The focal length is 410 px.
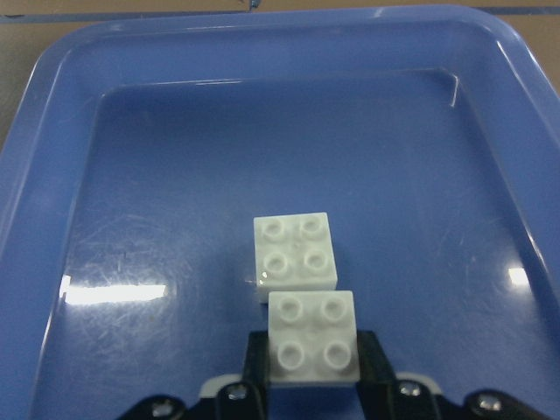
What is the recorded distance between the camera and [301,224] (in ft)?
0.562

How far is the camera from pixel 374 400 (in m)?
0.131

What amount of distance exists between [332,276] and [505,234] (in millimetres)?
92

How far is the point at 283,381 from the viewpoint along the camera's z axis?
13.9 cm

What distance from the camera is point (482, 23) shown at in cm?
23.1

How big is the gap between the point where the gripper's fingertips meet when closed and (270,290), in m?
0.030

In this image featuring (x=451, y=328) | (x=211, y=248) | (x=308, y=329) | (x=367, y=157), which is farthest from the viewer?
(x=367, y=157)

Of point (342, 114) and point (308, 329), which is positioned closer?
point (308, 329)

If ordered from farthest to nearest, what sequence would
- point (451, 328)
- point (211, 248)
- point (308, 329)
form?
point (211, 248), point (451, 328), point (308, 329)

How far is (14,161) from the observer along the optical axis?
183 millimetres

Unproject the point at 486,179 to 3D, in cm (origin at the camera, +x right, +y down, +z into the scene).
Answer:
(10.5, -1.6, 20.9)

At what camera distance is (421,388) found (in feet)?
0.365

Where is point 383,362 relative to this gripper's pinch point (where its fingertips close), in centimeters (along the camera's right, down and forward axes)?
(2.1, -0.8, -2.9)

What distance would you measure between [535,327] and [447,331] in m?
0.037

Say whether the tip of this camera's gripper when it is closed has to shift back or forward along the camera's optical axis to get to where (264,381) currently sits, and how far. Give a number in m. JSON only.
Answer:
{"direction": "back", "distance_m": 0.035}

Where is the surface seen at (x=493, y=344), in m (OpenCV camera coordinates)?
(0.086, 0.055, 0.165)

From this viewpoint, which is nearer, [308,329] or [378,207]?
[308,329]

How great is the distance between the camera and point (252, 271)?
0.604 ft

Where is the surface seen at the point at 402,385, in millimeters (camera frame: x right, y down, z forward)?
(34, 50, 116)

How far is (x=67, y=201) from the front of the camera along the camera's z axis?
202 millimetres

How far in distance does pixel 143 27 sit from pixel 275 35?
75 millimetres

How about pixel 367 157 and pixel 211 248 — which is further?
pixel 367 157

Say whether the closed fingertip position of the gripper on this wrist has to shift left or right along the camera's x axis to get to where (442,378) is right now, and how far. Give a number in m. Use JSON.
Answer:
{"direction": "right", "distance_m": 0.051}

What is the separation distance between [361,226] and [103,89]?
17.3 centimetres

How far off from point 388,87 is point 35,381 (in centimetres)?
23.3

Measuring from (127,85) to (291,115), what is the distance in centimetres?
10.3

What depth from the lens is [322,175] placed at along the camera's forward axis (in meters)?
0.212
